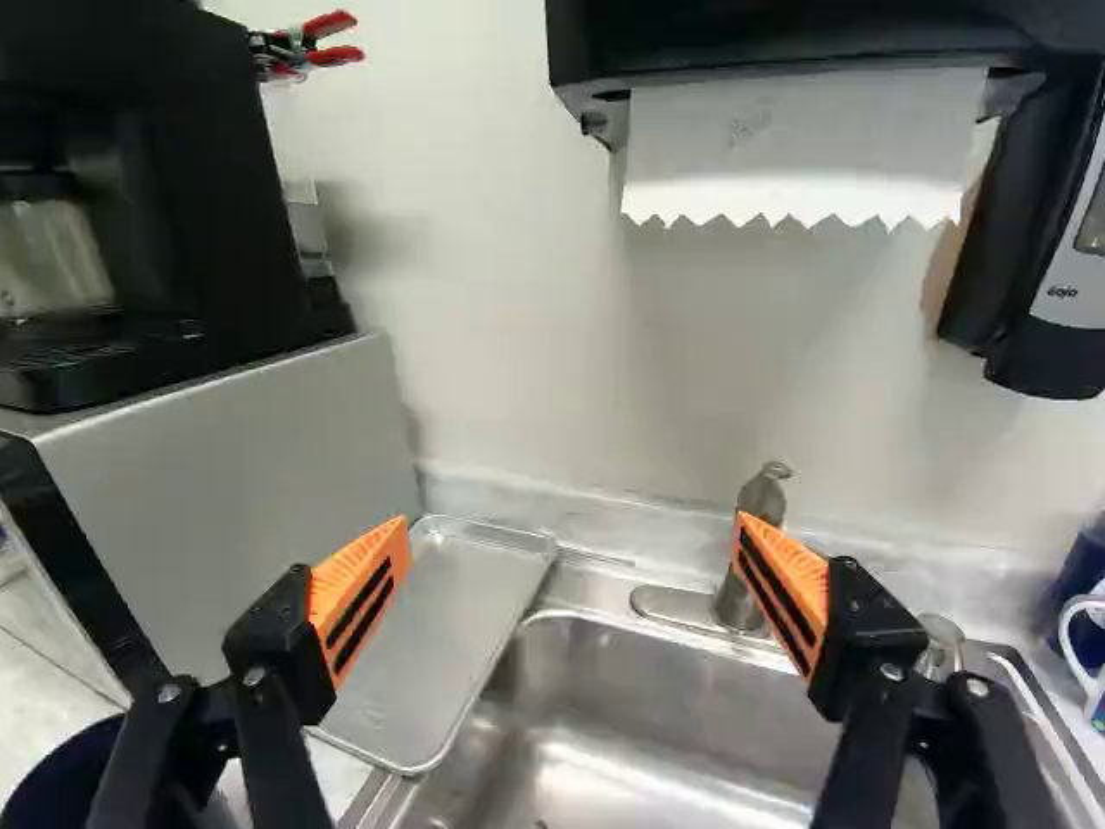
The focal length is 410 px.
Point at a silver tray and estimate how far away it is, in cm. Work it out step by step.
Pixel: (453, 632)
Edges: (376, 764), (489, 528)
Size in the image = sqrt((489 - 376)^2 + (764 - 528)^2) = 262 px
Actual size: about 32.1 cm
Depth = focal length * actual size / size in the image = 410 * 32.1 / 262 = 50.2 cm
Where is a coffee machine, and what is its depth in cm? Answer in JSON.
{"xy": [130, 225], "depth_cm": 31.6}
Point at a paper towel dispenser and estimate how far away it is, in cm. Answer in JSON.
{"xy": [777, 38], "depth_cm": 21.1}
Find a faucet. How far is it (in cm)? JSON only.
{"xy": [764, 496], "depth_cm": 42.3}
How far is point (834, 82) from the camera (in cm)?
22.9
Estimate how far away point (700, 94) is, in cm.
25.1
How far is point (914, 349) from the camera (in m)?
0.43
